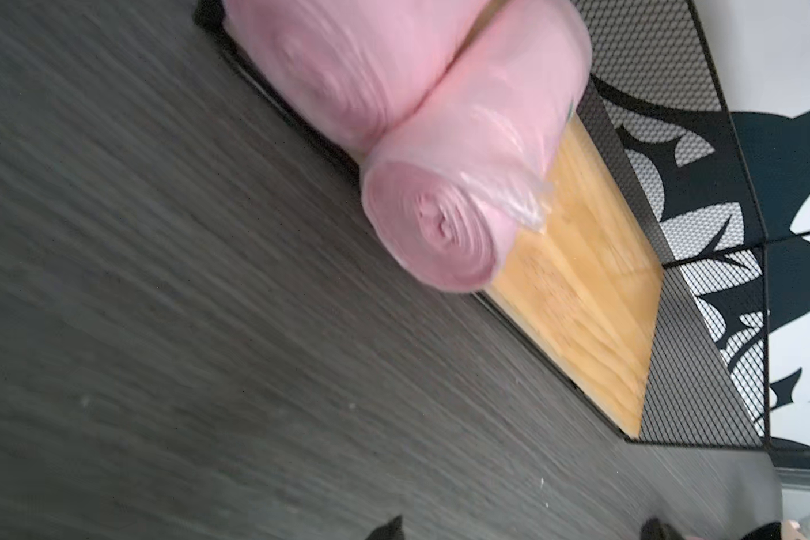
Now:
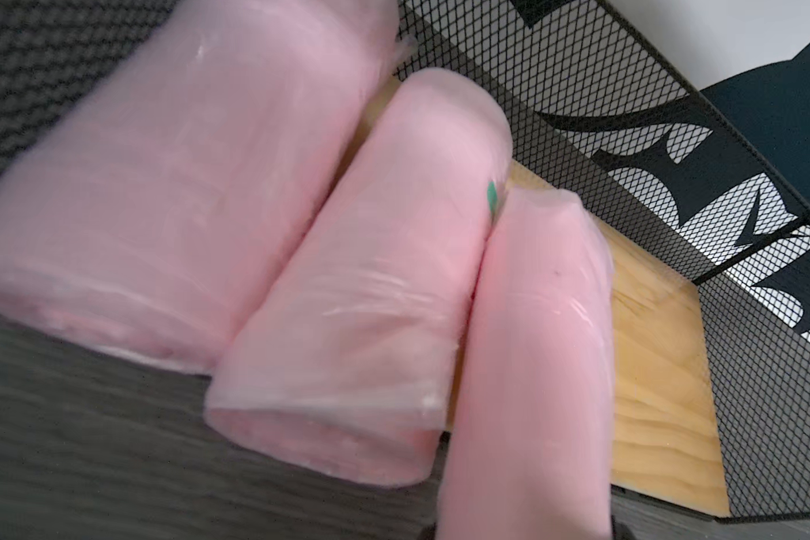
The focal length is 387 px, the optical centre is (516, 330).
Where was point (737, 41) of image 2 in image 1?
[760, 83]
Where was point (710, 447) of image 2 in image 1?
[639, 387]
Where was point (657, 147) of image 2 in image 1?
[668, 145]
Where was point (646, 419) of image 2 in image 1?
[604, 344]
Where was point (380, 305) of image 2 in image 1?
[507, 144]
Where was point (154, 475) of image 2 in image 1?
[277, 209]
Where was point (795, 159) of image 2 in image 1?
[765, 201]
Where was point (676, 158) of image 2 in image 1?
[678, 160]
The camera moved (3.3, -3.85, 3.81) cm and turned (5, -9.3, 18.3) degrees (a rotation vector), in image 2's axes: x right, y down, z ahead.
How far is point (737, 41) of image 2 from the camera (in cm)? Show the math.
Same point in image 1: (760, 83)
Lens distortion: small, but non-square pixels can throw off triangulation
Depth by eye: about 26.9 cm
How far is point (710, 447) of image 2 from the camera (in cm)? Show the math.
Same point in image 1: (639, 387)
Lens distortion: small
Without the rotation = (639, 387) rotated by (-5, 9.3, -18.3) degrees = (732, 371)
Shift in y = 371 - 447 = -76 px
Pixels from centre = 371 - 330 = 41 px
Depth = (focal length * move down - pixels from centre * move ahead) / shift = (387 * (-3.85) - 41 * 3.81) / (-76) = (-1489.95 - 156.21) / (-76) = -1646.16 / (-76) = 21.7 cm
